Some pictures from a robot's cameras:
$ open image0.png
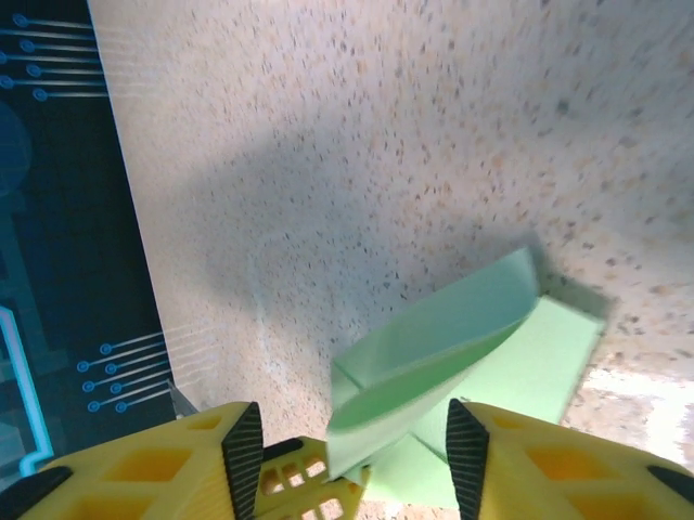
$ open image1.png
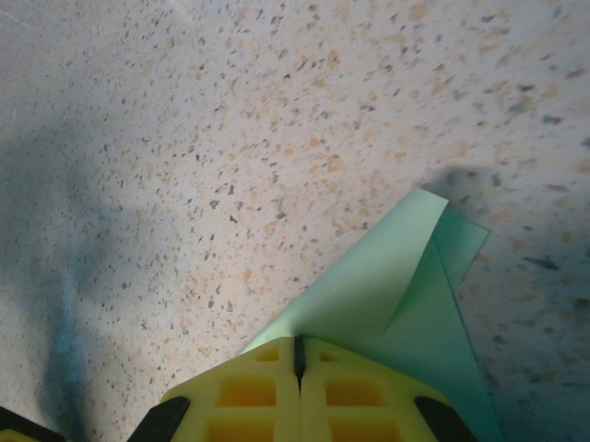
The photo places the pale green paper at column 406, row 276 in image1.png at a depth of 3.1 inches.
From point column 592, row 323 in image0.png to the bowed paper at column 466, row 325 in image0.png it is 1.5 inches.
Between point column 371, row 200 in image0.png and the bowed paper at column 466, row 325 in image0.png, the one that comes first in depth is the bowed paper at column 466, row 325 in image0.png.
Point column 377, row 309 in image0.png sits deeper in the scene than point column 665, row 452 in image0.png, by 3.8 inches.
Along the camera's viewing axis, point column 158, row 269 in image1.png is 5.8 inches out.
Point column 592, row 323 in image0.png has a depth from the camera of 5.1 inches.
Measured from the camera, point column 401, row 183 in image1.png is 3.3 inches away.
